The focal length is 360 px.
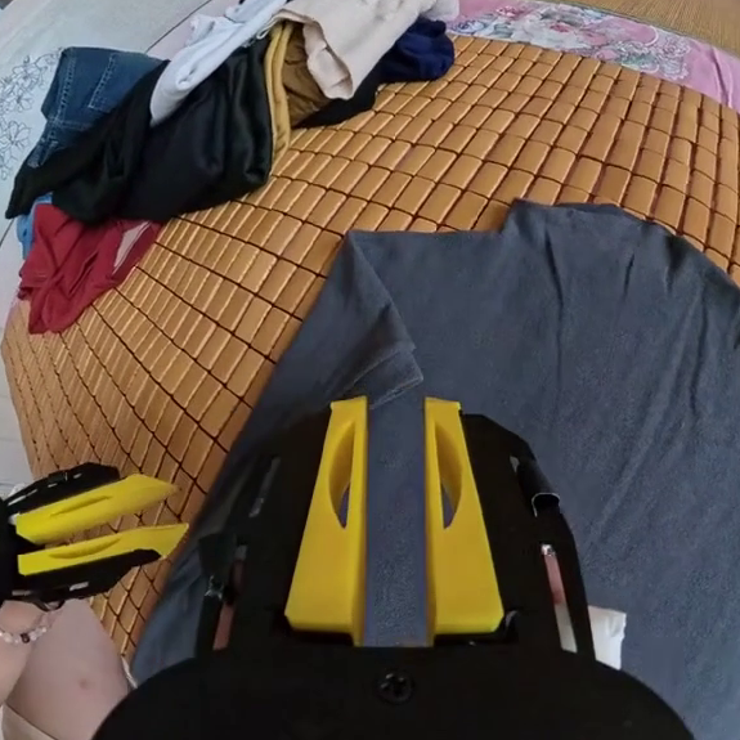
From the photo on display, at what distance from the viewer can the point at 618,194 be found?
202mm

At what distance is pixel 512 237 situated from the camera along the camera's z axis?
0.700 ft

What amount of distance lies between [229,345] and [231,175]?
0.530ft

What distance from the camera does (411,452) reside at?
0.659ft

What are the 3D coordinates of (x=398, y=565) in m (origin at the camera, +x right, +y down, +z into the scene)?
(0.015, 0.109, 0.183)

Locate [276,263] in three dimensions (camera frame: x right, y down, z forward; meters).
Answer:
(-0.076, -0.086, 0.281)

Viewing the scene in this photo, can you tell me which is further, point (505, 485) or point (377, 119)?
point (377, 119)

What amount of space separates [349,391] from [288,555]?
156 millimetres

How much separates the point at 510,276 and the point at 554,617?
199mm

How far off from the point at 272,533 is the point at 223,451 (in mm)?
195

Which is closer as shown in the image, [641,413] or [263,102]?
[641,413]

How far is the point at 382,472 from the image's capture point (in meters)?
0.20

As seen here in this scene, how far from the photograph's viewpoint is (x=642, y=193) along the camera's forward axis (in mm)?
195

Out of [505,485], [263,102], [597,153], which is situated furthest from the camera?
[263,102]

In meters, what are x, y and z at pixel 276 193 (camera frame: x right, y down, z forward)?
(-0.087, -0.162, 0.306)

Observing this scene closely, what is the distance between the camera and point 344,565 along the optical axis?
6.4cm

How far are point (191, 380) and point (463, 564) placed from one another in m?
0.27

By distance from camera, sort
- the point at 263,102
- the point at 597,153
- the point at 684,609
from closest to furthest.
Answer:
the point at 684,609 → the point at 597,153 → the point at 263,102

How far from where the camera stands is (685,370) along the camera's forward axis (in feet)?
0.52

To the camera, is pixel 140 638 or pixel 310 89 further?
pixel 310 89

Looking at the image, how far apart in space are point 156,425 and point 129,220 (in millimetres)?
304

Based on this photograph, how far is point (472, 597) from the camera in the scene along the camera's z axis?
56mm

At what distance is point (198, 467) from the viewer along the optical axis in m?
0.25
